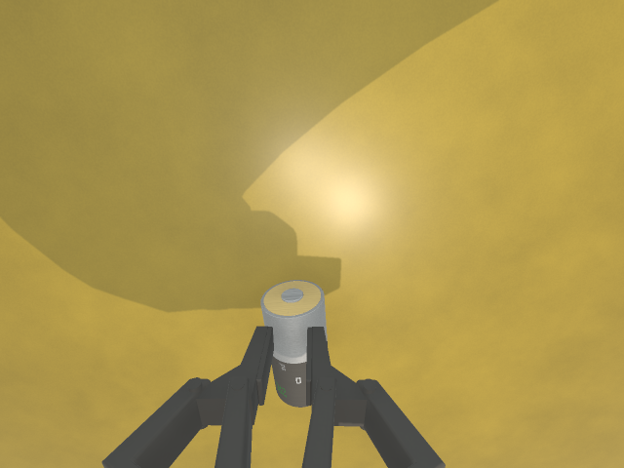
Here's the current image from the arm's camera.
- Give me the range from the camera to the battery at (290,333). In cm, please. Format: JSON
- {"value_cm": 11.9}
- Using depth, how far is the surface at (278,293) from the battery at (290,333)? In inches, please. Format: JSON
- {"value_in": 0.9}
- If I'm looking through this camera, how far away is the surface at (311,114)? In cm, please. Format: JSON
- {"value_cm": 11.5}
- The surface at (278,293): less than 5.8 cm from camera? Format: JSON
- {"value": false}
